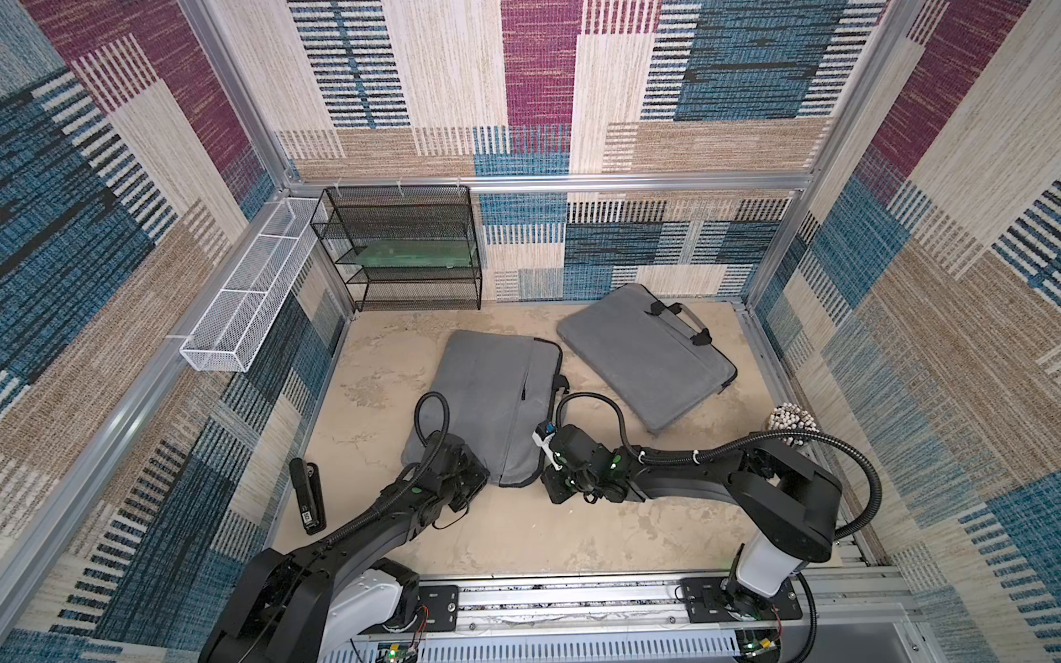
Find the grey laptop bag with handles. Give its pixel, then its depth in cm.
(661, 368), 103.6 cm
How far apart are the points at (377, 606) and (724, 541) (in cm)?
63.7
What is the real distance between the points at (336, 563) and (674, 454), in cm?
44.5
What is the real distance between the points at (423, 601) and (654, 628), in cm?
41.2
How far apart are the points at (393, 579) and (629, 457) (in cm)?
40.7
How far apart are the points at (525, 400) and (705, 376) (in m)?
0.447
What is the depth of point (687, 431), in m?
0.978
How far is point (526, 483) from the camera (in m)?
0.870
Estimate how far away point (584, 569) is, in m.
0.796
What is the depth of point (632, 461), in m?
0.643
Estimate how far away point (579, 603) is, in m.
0.768
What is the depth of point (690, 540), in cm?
82.8
